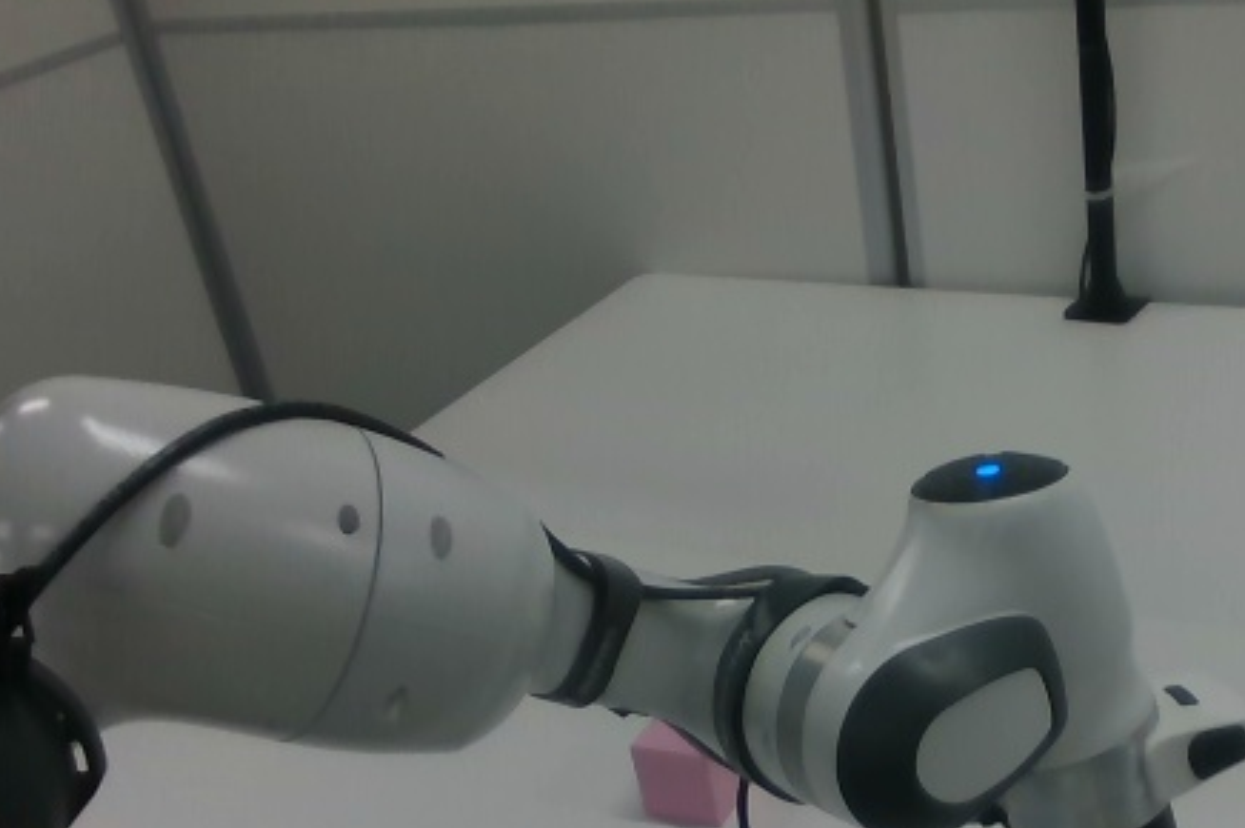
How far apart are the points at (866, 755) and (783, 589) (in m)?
0.11
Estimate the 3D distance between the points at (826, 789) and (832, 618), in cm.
7.4
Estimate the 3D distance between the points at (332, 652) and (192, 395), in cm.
9.2
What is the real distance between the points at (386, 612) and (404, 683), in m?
0.03
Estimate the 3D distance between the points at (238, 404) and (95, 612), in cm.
8.4
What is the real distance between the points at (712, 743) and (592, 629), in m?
0.09
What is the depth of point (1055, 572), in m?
0.73
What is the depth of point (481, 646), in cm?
56.8
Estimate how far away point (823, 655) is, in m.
0.71
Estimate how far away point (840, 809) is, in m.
0.71
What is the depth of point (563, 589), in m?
0.71
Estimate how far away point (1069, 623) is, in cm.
73.7
